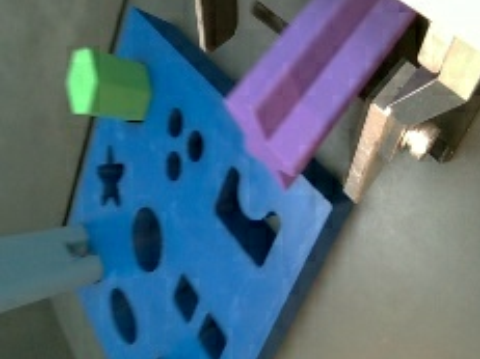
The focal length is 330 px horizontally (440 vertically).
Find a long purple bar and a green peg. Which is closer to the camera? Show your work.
Long purple bar: pixel (285, 106), depth ~ 13.9 cm
Green peg: pixel (98, 84), depth ~ 23.8 cm
Depths: 13.9 < 23.8
Closer to the camera: long purple bar
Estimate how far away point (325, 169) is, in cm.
24.5
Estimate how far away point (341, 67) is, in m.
0.146
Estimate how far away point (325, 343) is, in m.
0.247
